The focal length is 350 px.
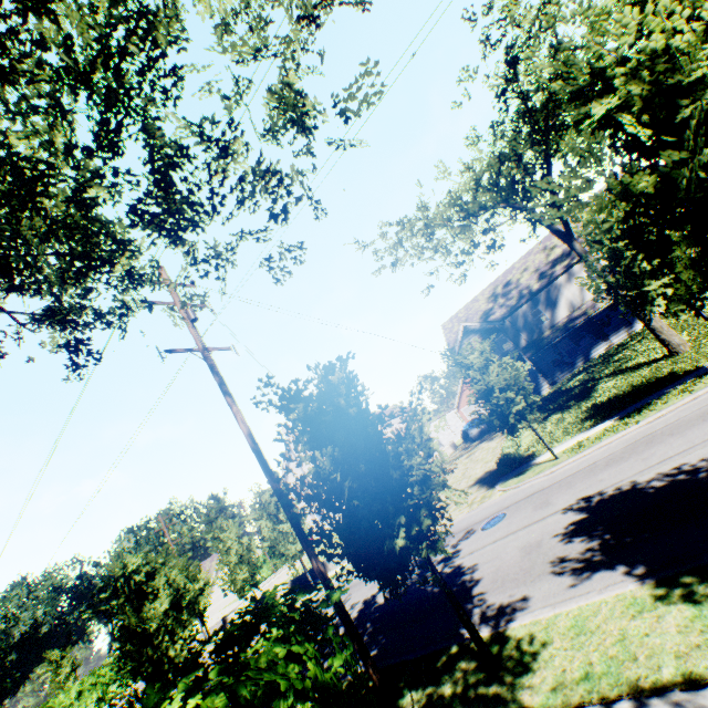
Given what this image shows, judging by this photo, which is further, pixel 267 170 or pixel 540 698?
pixel 267 170

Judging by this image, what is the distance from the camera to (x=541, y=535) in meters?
9.57

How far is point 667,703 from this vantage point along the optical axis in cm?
384

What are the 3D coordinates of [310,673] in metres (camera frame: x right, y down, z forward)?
(-0.38, 2.80, 3.11)

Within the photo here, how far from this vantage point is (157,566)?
1340cm

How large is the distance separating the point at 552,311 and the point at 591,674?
95.9ft

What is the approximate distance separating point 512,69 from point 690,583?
19.8 meters

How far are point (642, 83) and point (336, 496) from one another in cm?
716

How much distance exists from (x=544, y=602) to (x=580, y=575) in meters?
0.88

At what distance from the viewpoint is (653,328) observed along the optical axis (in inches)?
684

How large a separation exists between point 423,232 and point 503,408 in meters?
14.7

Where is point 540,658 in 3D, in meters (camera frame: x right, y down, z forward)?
(2.90, 4.75, 5.52)

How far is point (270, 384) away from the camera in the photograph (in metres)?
7.58

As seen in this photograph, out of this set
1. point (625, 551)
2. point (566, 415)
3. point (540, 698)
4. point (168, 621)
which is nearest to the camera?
point (540, 698)

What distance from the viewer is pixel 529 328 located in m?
30.5

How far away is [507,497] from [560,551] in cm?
676

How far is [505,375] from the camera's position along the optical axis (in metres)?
15.5

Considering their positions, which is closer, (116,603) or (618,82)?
(618,82)

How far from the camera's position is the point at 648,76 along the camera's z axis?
13.3 feet

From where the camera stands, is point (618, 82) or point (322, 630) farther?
point (618, 82)

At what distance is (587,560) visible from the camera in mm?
7289

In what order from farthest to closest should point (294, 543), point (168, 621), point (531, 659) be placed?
point (294, 543) → point (168, 621) → point (531, 659)

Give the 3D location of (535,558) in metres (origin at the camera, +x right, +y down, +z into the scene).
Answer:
(4.46, 5.00, 8.68)
